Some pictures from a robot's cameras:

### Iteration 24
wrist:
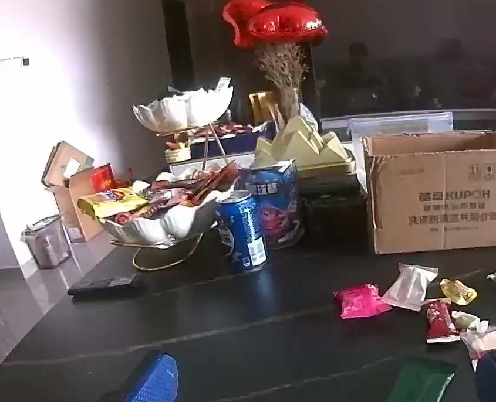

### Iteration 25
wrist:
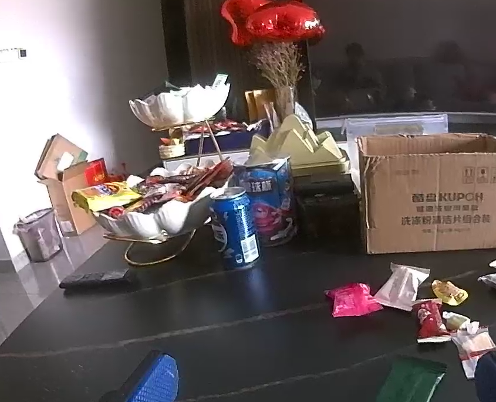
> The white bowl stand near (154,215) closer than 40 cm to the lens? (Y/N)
N
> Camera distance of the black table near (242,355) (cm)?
35.9 cm
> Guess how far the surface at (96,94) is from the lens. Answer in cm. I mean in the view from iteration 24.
273.7 cm
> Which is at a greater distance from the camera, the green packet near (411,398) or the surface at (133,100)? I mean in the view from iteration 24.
The surface at (133,100)
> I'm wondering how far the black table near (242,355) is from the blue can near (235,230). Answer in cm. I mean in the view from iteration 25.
20.1 cm
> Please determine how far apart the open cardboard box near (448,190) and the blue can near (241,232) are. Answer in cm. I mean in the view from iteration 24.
29.7 cm
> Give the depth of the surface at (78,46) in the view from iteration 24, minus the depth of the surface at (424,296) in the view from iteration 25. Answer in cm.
211.0 cm
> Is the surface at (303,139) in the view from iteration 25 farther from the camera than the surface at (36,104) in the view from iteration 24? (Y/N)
N
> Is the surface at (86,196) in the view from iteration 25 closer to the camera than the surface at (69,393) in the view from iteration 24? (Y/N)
N
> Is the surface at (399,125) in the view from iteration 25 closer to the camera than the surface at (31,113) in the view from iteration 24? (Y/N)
Y
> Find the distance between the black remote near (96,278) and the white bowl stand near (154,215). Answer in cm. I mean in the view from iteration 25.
16.8 cm
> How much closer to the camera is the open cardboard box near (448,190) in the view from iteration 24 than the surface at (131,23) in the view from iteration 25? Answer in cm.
271.4 cm
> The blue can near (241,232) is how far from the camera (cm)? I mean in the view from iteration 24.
51.8 cm
